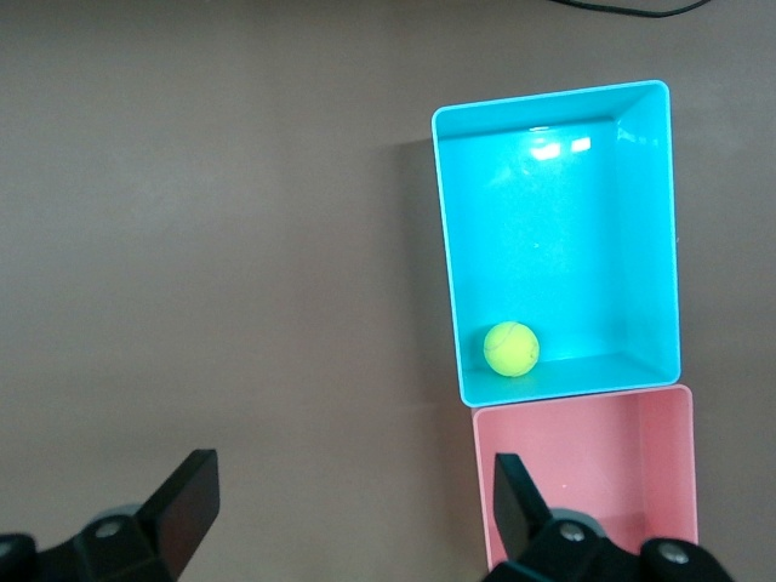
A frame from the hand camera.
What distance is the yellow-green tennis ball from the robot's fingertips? About 430 millimetres.
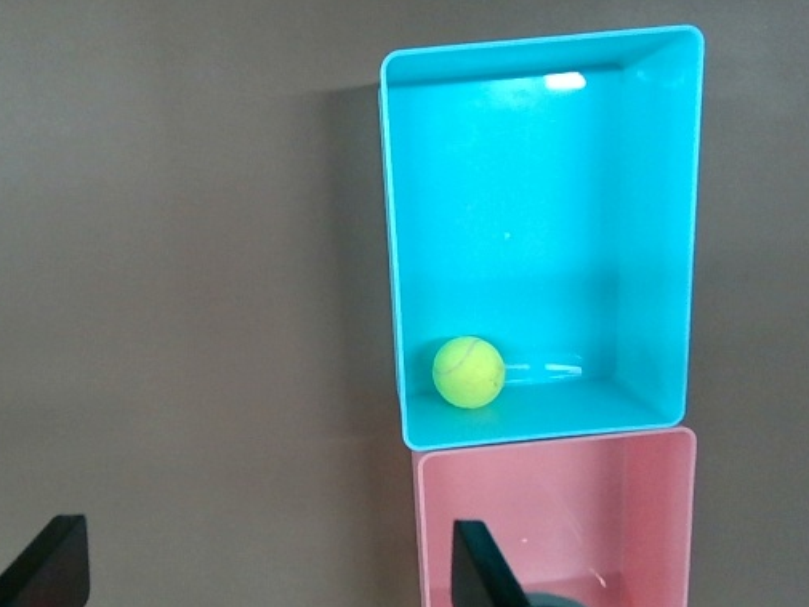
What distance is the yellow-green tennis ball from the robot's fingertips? About 434 millimetres.
